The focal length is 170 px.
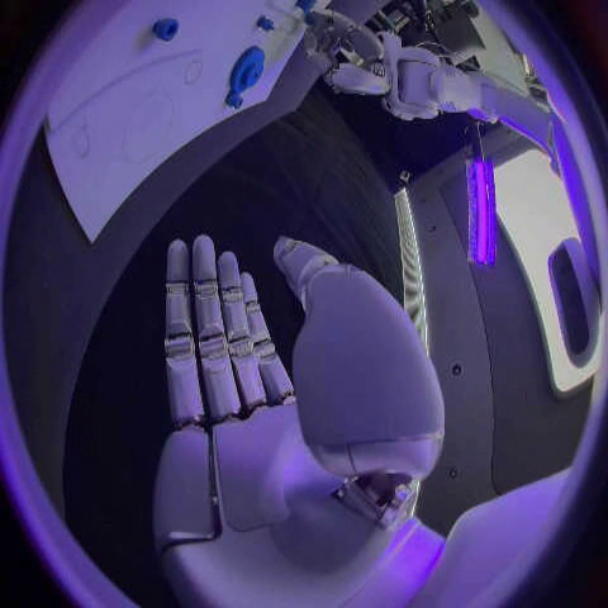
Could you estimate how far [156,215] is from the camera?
0.198m
